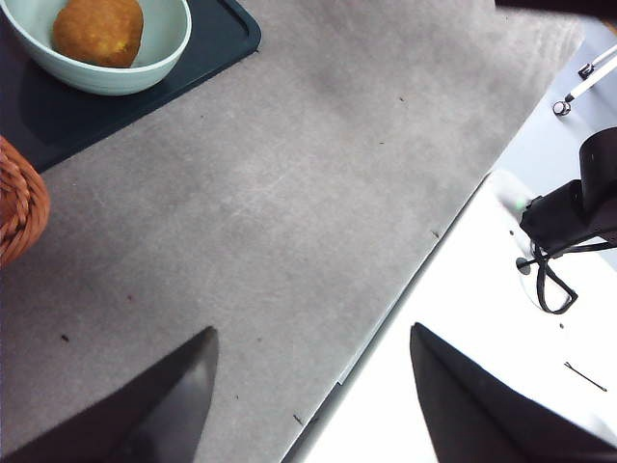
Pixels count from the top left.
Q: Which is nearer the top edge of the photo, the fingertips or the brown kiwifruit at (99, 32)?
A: the brown kiwifruit at (99, 32)
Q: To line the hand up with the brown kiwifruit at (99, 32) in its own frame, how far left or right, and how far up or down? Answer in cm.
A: 15 left and 9 up
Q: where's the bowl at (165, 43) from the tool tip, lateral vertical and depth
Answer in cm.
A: 12 left, 9 up and 27 forward
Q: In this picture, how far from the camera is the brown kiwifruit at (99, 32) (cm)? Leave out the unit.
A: 30
